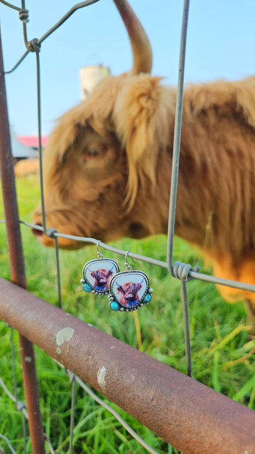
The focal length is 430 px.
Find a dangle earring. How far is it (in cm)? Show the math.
Pixel: (129, 289)
Edge pixels: (121, 311), (129, 251)
Apparent span = √((129 - 121)² + (311 - 251)²) = 61 px
Physical span ≈ 4.6 cm
Depth = focal length × physical span / apparent span = 430 × 4.6 / 61 = 32.4 cm
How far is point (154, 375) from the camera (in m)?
0.284
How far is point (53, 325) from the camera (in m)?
0.352
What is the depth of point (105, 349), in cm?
31.1
